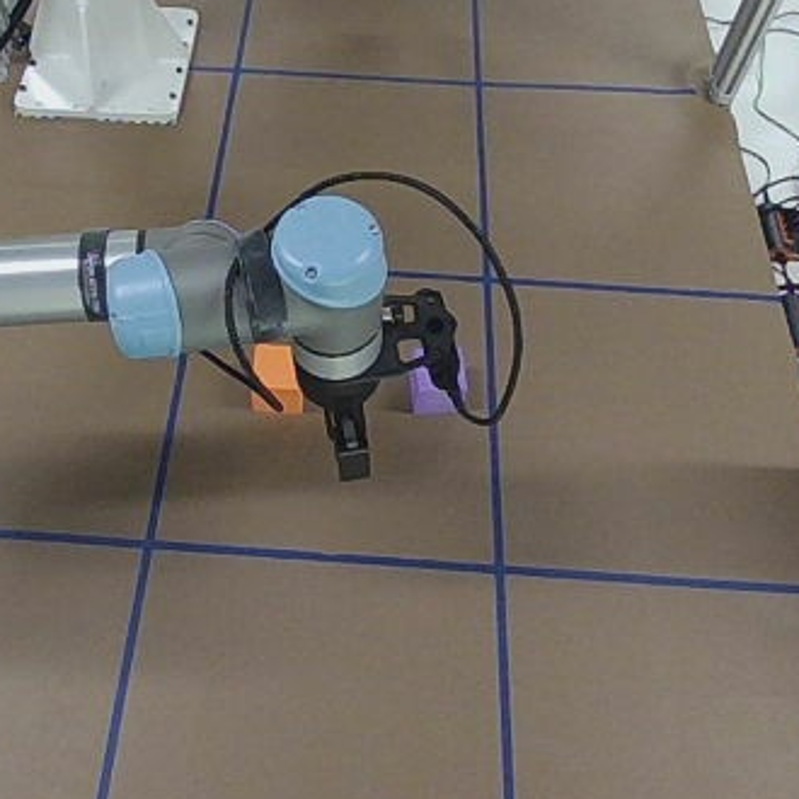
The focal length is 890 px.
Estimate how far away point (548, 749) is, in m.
0.898
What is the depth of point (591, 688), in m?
0.930
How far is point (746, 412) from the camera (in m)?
1.114
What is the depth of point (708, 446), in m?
1.088
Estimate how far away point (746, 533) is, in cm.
102.5
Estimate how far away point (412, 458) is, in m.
1.080
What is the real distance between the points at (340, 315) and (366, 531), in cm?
48.3
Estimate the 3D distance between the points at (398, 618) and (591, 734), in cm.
22.3
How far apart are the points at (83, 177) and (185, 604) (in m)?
0.660
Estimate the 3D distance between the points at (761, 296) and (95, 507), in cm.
91.3
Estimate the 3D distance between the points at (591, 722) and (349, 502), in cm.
33.8
